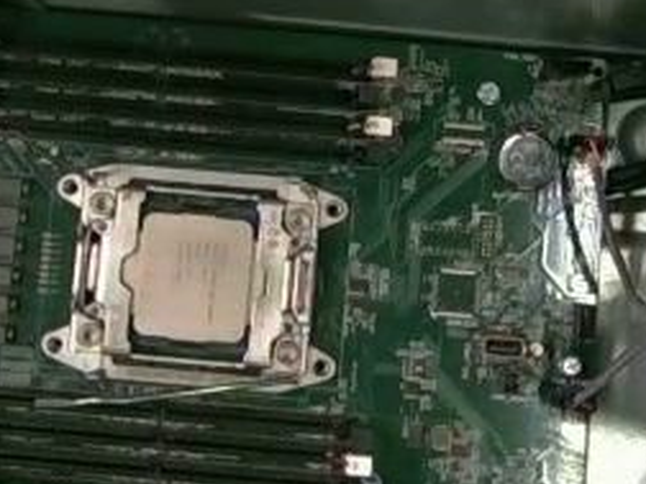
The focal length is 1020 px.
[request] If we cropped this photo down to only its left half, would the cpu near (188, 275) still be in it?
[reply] yes
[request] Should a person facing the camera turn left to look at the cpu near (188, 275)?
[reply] no
